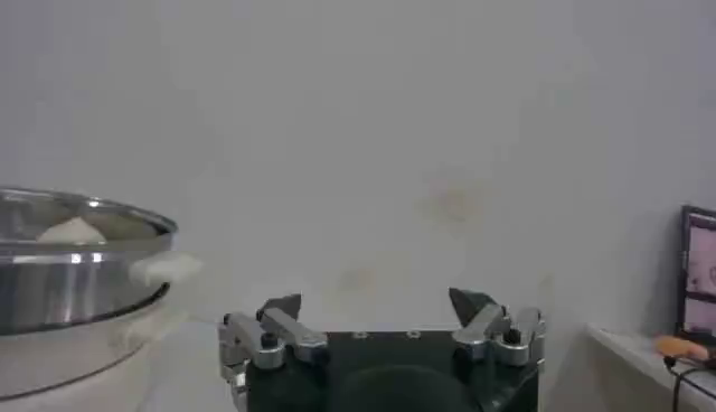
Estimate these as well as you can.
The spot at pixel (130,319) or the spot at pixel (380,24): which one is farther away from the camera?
the spot at pixel (380,24)

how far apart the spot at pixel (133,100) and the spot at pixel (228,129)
204 mm

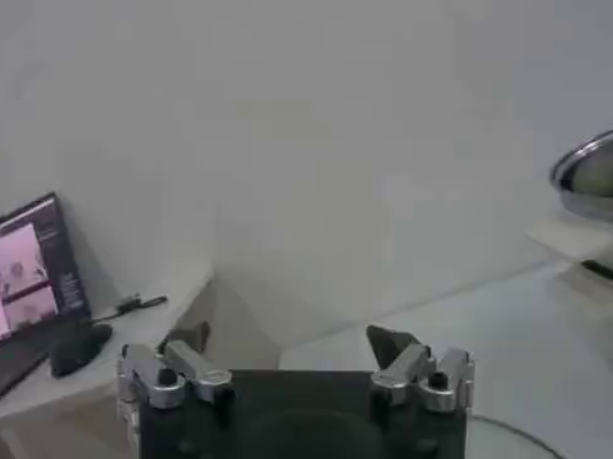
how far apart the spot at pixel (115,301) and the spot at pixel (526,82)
832 mm

